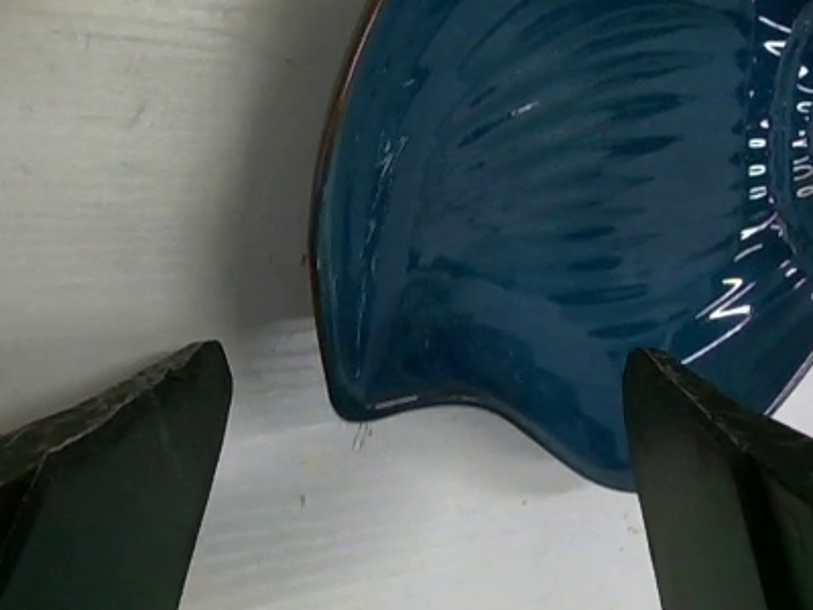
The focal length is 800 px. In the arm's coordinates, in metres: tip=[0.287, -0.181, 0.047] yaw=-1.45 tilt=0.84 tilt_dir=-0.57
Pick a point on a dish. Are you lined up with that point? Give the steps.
Dish: pixel (629, 125)
Where the gripper would land if lowered vertically: (416, 360)
Offset right in the image ≈ 0.065 m
Offset up in the image ≈ 0.039 m
Image right, in the arm's axes = (cos(yaw), sin(yaw)) = (cos(-1.45), sin(-1.45)) = (0.121, -0.993)
Image up, in the arm's axes = (-sin(yaw), cos(yaw)) = (0.993, 0.121)
Move = offset right × image right + offset up × image up = 0.065 × (0.121, -0.993) + 0.039 × (0.993, 0.121) = (0.047, -0.060) m
Goal = tip + move = (0.287, -0.181) + (0.047, -0.060) = (0.334, -0.241) m
Length of the move = √(0.047² + (-0.060)²) = 0.076 m
Lined up (within 0.02 m)? 0.076 ≥ 0.02, so no
